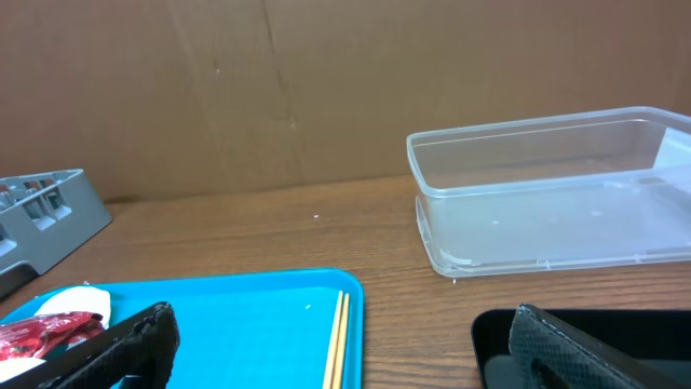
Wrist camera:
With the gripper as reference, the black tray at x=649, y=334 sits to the right.
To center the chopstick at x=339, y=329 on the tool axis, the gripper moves 0.4cm left and 17.6cm down.
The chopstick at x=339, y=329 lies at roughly 32.2cm from the camera.
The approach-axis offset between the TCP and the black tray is 11.3cm.
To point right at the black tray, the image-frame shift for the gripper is down.
